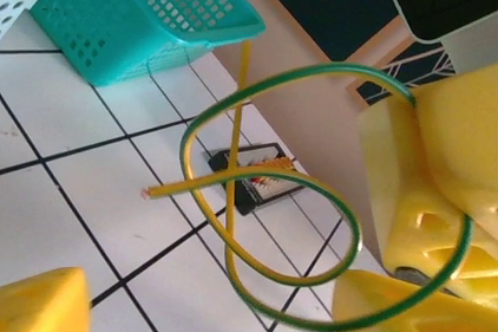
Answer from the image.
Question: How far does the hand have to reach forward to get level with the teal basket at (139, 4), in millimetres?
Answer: 275mm

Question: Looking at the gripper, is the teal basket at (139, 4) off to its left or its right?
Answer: Left

